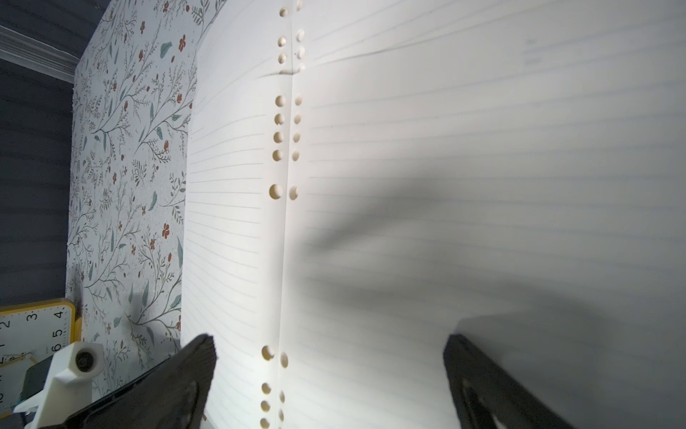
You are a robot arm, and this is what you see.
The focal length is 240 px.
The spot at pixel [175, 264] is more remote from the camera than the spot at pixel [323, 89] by 4.9 inches.
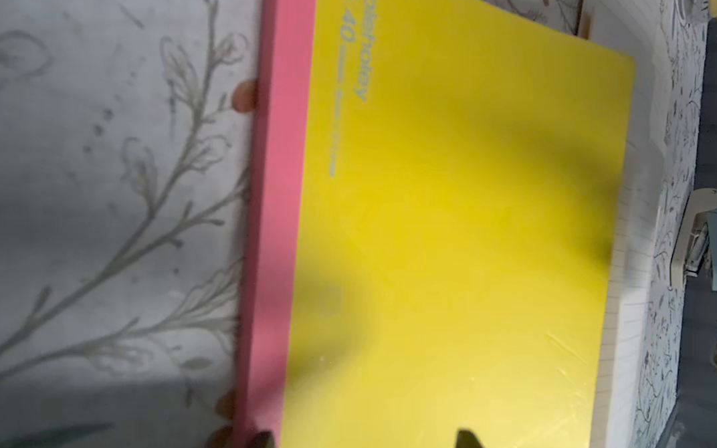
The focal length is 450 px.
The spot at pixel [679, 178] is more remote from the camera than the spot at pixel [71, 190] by 18.6 inches.
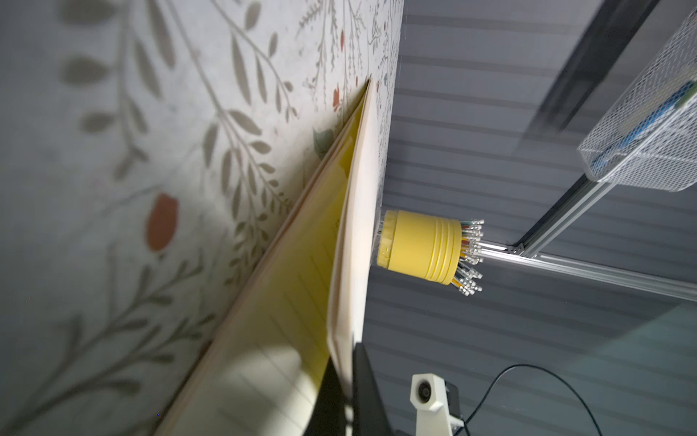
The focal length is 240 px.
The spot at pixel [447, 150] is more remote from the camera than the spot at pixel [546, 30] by 7.8 inches.
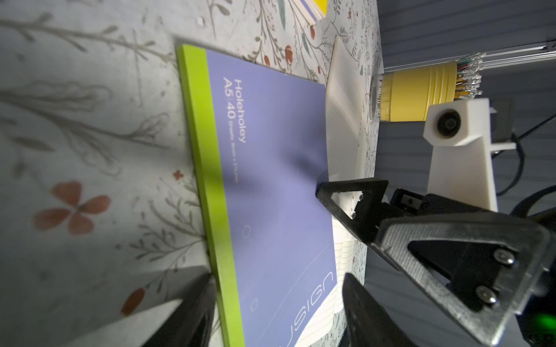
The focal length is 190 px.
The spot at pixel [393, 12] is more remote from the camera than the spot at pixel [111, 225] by 18.2 inches.
